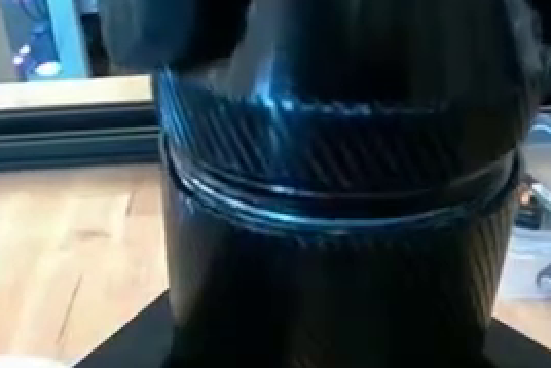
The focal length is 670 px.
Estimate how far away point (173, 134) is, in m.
0.071
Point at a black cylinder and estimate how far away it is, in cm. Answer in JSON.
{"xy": [344, 134], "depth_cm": 6.1}
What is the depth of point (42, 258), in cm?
39.2
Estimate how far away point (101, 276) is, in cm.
37.4
